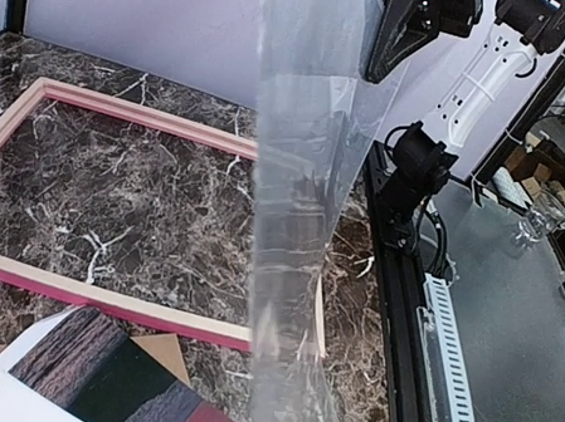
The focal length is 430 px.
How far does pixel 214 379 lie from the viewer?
36.6cm

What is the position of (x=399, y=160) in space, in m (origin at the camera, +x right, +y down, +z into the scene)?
(0.168, -0.074, 0.605)

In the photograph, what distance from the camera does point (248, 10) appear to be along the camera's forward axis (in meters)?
0.70

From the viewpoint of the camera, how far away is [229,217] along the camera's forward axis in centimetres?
52.5

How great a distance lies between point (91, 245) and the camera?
1.349ft

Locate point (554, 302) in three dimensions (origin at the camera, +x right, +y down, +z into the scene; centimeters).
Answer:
(53.2, 17.1, 71.5)

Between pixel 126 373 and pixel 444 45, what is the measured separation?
0.72m

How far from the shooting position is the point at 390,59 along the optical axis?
27.1 centimetres

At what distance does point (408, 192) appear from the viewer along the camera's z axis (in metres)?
0.63

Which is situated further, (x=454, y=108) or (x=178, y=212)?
(x=454, y=108)

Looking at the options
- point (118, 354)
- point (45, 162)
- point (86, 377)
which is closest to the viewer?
point (86, 377)

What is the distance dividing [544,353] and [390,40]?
59.3 centimetres

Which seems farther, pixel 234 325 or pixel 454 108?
pixel 454 108

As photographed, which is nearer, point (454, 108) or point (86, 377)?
point (86, 377)

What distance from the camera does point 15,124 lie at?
1.555ft

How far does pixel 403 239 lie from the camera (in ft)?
2.02

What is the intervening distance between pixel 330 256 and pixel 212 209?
0.16 m

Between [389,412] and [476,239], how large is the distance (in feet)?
1.45

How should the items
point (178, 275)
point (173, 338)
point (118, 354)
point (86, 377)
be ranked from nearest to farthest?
point (86, 377) → point (118, 354) → point (173, 338) → point (178, 275)

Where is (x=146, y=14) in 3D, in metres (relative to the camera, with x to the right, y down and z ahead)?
(-0.244, -0.362, 0.707)

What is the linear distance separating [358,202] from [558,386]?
441 mm

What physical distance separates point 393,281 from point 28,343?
0.44 meters

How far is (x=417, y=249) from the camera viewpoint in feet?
2.07
